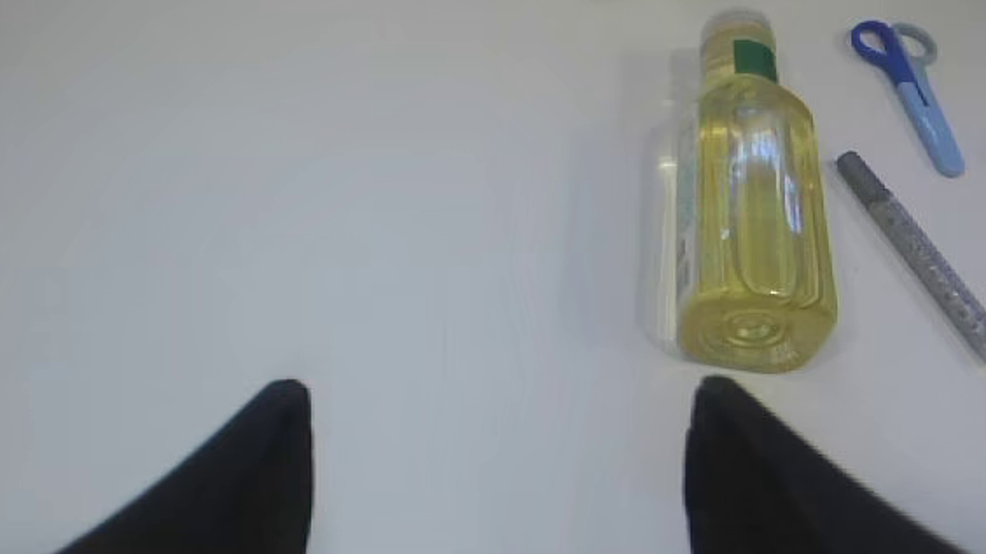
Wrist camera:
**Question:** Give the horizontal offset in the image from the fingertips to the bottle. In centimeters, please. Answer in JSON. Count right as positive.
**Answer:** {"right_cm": 11.1}

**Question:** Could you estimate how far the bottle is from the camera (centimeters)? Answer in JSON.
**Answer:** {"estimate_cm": 37.7}

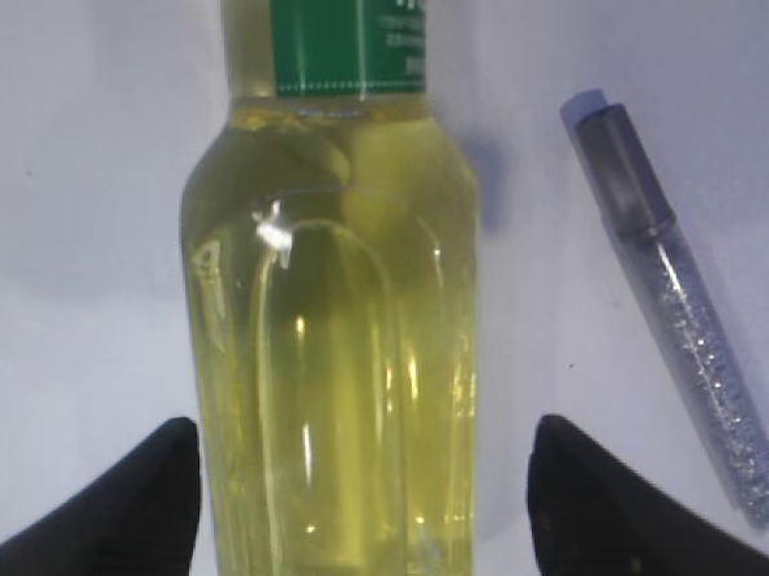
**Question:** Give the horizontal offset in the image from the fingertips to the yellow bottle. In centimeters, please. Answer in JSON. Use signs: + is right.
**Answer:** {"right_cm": -0.6}

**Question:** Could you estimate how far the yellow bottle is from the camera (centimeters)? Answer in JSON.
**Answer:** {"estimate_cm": 12.7}

